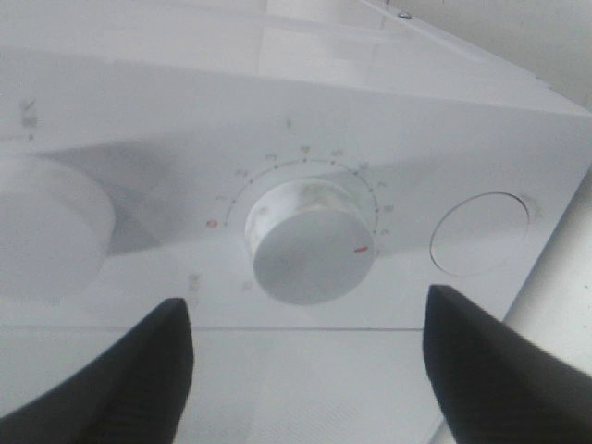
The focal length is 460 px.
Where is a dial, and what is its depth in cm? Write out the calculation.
Position in the image: (309, 235)
Edges: (295, 181), (325, 301)
Size in the image = √((325 − 295)² + (301 − 181)²) = 124 px
Actual size ≈ 3.7 cm
Depth = focal length × actual size ÷ size in the image = 460 × 3.7 ÷ 124 = 13.7 cm
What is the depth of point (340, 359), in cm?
17.8
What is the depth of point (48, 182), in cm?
11.0
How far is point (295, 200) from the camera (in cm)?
12.5
